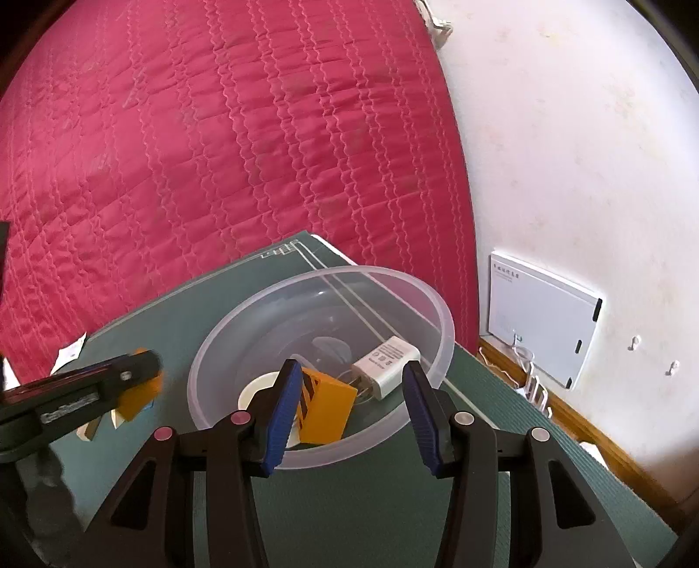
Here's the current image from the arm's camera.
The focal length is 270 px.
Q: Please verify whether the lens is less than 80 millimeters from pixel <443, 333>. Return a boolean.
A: false
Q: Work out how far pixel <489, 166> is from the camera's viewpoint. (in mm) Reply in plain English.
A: Pixel <489, 166> has a depth from the camera of 625 millimeters.
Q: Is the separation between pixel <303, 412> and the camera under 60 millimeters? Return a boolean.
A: false
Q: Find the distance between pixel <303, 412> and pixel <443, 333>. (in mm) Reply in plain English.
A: Going straight from pixel <303, 412> to pixel <443, 333> covers 107 millimeters.
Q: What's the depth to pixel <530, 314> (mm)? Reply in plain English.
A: The distance from the camera to pixel <530, 314> is 687 millimeters.
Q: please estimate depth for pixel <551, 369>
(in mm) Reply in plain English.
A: The z-distance from the camera to pixel <551, 369> is 652 millimeters.
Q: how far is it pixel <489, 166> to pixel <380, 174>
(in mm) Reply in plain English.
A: Straight-line distance, pixel <489, 166> to pixel <380, 174>: 329 millimeters.
